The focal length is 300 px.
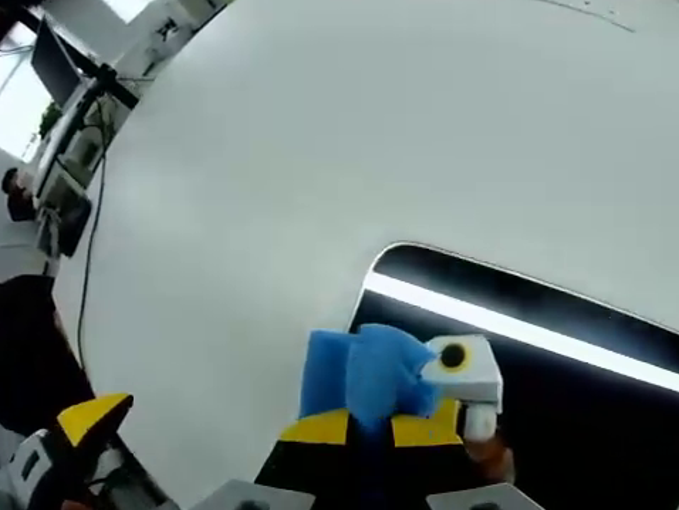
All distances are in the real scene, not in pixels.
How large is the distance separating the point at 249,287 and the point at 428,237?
0.110m

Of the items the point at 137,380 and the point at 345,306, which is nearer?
the point at 345,306

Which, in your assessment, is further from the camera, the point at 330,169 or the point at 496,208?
the point at 330,169

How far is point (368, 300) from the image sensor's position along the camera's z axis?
0.145 meters

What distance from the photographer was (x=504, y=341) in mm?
115

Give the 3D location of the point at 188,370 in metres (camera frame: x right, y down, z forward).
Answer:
(-0.107, 0.078, 0.179)

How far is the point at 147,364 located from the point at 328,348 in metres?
0.176

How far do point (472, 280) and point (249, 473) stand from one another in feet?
0.554

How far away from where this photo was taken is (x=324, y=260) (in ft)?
0.548

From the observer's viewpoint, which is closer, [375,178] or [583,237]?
[583,237]

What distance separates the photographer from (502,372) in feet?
0.365

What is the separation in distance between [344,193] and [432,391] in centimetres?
12.0

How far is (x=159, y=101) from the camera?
0.373 meters

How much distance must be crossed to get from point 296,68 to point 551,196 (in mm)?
245

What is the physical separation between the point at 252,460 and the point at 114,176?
1.390 feet

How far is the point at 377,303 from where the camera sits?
14.3 cm

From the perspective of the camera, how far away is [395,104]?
189mm

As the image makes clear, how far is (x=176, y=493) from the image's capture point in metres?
0.151

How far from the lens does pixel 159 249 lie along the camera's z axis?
0.755ft

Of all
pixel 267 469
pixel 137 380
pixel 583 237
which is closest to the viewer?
pixel 267 469

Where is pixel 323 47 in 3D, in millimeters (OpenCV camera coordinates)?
(-19, -209, 249)

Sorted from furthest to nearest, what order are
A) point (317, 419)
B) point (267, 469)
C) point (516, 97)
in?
point (516, 97) > point (317, 419) > point (267, 469)

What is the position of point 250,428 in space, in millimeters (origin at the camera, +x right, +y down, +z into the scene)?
(-54, 101, 149)
